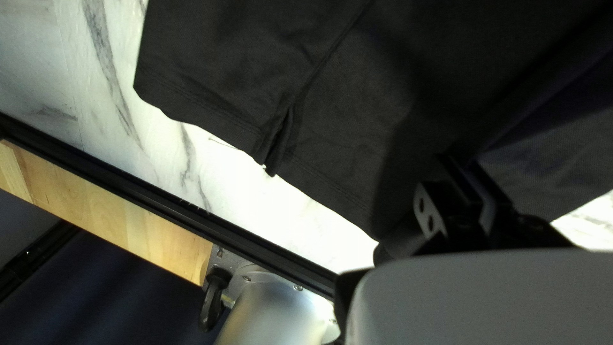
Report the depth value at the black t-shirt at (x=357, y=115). 8.0 inches
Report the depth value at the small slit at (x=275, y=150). 9.3 inches
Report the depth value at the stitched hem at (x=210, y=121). 9.3 inches
